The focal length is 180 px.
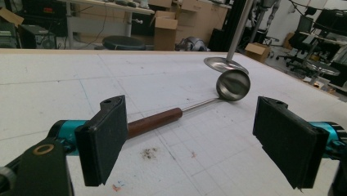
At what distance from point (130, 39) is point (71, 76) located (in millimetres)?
1154

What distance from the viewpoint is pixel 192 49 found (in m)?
2.611

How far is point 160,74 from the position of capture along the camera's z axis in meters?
0.413

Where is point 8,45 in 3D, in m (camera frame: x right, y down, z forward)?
(-1.102, -0.349, 1.182)

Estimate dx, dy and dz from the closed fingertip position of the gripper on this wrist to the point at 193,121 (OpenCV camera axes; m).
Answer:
(0.022, 0.032, 0.169)

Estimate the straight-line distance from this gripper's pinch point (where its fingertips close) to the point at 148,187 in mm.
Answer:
106

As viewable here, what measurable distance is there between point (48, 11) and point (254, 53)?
2776 mm

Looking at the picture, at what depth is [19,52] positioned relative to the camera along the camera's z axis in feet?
1.197

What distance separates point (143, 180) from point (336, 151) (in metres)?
0.156

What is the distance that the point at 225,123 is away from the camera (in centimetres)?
29.5

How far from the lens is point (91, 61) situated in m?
0.400

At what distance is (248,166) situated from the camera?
221 millimetres

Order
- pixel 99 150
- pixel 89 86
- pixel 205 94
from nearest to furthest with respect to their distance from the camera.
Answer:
pixel 99 150, pixel 89 86, pixel 205 94

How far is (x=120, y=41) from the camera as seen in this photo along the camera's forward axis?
1.268 m

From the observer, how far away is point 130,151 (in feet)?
0.669

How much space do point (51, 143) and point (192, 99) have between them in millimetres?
294

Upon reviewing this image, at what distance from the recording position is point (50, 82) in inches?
11.53

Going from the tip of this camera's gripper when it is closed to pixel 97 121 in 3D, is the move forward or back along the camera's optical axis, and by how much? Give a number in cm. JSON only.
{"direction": "back", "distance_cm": 4.4}

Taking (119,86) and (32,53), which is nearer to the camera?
(119,86)

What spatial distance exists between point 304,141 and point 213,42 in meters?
3.384

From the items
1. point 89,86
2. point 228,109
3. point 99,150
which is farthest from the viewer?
point 228,109

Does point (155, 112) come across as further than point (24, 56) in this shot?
No

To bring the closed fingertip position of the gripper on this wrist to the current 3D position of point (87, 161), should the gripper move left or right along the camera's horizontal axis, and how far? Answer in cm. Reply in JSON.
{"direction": "left", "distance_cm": 4.2}

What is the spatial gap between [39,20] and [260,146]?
2289 mm

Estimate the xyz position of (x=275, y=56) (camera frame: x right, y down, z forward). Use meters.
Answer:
(2.212, -0.867, 3.767)

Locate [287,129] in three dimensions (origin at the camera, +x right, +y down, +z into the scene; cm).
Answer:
(4.9, 1.4, 7.6)

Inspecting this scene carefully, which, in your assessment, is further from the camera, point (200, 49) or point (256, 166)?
point (200, 49)
